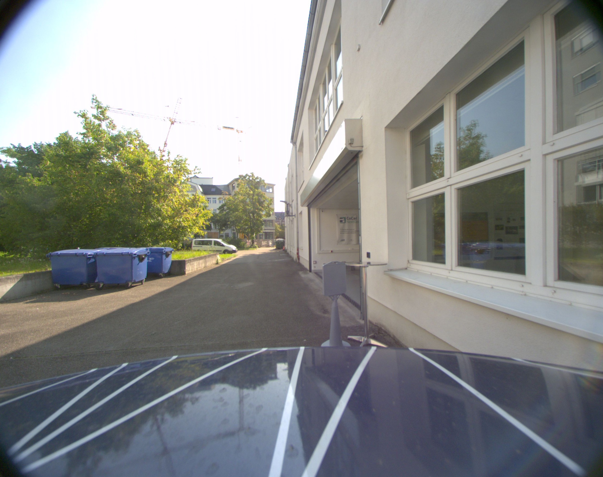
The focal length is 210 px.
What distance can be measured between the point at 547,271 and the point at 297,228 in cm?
1337

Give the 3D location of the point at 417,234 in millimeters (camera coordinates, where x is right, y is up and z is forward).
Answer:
(1691, 92, 3130)

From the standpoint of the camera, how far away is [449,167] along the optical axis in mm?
2319

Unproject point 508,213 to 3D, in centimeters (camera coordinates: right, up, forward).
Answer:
(412, 55, 424)

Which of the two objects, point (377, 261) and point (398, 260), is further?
point (377, 261)

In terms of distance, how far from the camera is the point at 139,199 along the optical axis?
11632 mm

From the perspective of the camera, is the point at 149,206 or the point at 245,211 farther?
the point at 245,211

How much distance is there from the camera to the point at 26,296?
6.24 metres

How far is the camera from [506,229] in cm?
421

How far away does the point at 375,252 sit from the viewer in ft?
11.4

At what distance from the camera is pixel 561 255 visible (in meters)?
1.43

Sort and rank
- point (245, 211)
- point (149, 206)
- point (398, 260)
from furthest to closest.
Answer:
point (245, 211), point (149, 206), point (398, 260)

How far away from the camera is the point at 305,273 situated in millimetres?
10563

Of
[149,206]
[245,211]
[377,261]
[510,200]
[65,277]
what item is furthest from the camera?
[245,211]

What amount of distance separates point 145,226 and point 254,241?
31.0 meters

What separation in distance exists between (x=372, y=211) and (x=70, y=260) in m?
9.36

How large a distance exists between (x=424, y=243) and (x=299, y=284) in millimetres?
5738

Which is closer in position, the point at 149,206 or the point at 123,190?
the point at 123,190

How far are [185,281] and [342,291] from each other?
849cm

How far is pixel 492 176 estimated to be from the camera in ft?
6.20

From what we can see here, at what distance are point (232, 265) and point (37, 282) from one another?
29.5 feet

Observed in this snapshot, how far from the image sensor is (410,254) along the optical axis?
306 centimetres

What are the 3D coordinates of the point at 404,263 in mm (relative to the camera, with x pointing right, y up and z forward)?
(1484, -335, 3099)
